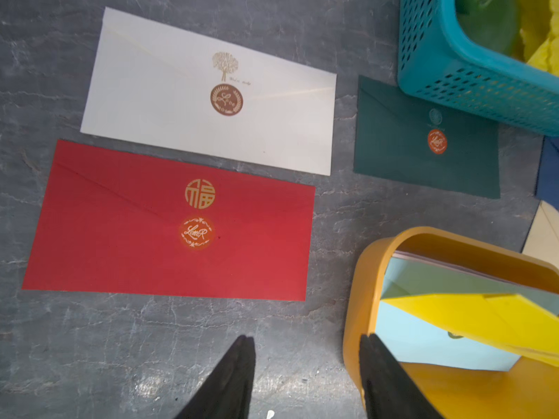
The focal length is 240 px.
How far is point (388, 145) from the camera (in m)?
0.274
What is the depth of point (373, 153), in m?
0.268
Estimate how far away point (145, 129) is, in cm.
20.6
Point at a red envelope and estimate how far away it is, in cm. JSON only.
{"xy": [149, 224], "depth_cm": 20.2}
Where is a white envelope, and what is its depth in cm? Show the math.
Location: (155, 102)
Edges: (204, 153), (227, 42)
Apparent size = sqrt((227 - 204)^2 + (153 - 42)^2) = 113 px
Actual size: about 10.8 cm
Distance from the camera = focal length * actual size / apparent size = 240 * 10.8 / 113 = 22.9 cm
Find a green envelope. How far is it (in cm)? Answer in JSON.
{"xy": [421, 143], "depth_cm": 28.7}
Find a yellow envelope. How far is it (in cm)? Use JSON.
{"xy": [554, 243], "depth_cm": 34.2}
